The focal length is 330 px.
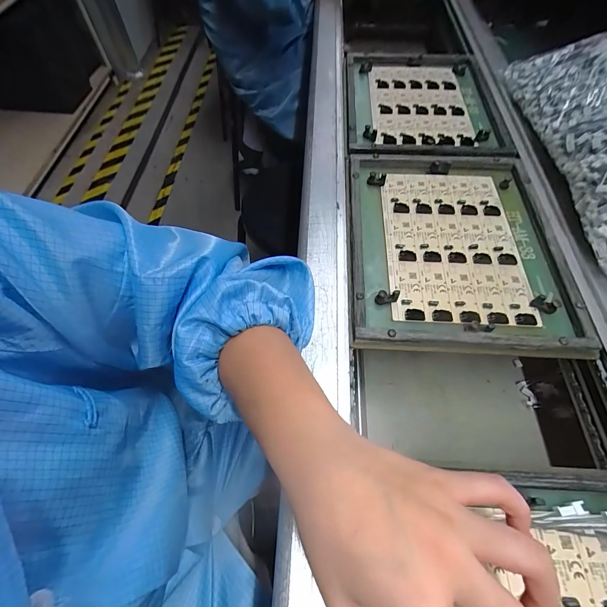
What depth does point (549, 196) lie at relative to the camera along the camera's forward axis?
1.137 feet

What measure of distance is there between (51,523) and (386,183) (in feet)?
1.328

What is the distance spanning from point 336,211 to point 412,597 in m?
0.304

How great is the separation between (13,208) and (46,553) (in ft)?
0.685

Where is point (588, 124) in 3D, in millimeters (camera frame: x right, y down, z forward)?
(283, -177, 323)

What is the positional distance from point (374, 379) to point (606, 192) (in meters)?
0.276

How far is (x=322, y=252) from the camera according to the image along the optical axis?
31.3cm

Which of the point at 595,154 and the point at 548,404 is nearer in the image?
the point at 595,154

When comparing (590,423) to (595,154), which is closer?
(590,423)

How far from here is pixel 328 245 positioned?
1.037 feet

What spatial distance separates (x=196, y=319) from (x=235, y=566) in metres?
0.292

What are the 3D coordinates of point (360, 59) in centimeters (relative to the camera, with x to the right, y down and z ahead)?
(8.7, -37.4, 49.8)

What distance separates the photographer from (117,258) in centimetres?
24.9

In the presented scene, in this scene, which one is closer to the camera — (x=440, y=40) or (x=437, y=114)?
(x=437, y=114)

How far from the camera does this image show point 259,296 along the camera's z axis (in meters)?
0.247

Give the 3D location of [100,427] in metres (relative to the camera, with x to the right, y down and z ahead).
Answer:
(-0.149, 0.091, 0.239)

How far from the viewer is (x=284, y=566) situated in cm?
19.8

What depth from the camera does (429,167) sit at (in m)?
0.382

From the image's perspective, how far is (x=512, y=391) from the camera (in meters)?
0.359

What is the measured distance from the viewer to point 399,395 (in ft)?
1.200

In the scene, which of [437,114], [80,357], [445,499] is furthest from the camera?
[437,114]

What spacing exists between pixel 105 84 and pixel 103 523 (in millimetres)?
1914

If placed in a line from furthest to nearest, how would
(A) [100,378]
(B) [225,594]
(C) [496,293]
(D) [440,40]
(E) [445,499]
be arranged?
(D) [440,40] > (B) [225,594] > (C) [496,293] > (A) [100,378] > (E) [445,499]
